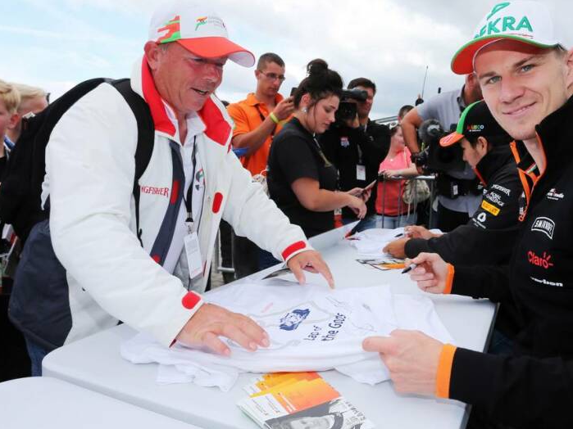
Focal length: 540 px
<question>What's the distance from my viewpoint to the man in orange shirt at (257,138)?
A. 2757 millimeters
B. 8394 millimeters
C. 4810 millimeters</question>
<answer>A. 2757 millimeters</answer>
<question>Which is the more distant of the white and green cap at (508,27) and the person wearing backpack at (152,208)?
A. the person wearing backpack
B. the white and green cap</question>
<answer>A. the person wearing backpack</answer>
